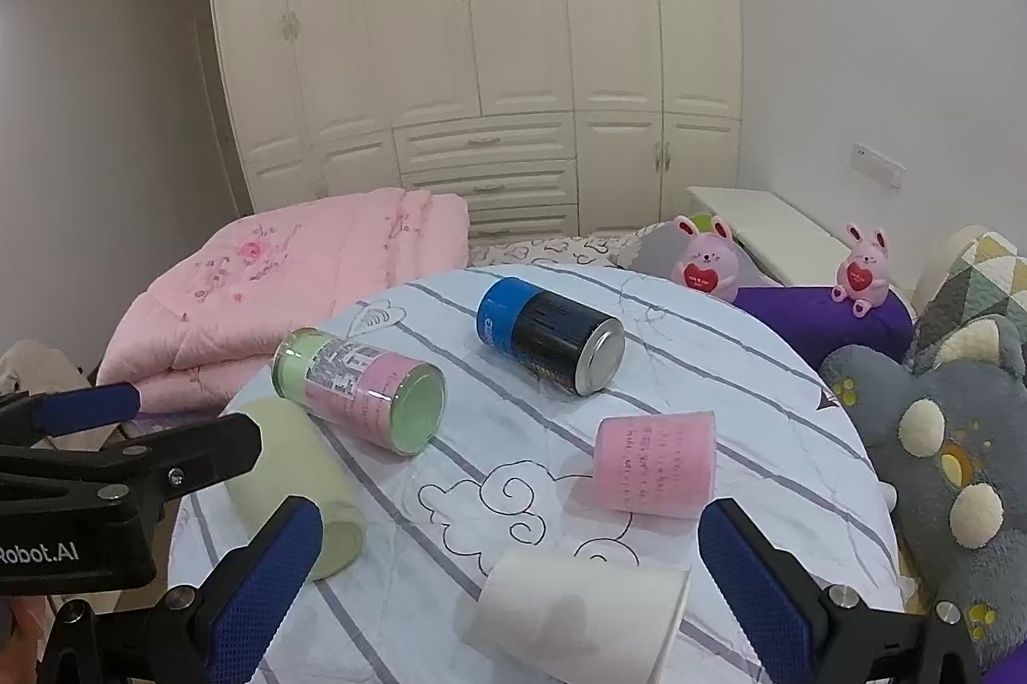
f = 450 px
1. With view-space z negative in front of the camera, would the pink cup @ [652, 462] or the white cup @ [595, 623] have a z of greater magnitude? Answer the pink cup @ [652, 462] or the white cup @ [595, 623].
the pink cup
2. In 'the blue-and-black can @ [571, 343] is ___ the camera than the white cup @ [595, 623]', which phrase, closer to or farther from, would make the sentence right?
farther from
3. Which has less clearance from the photo's bottom edge, the white cup @ [595, 623] or the pink cup @ [652, 462]?
the white cup
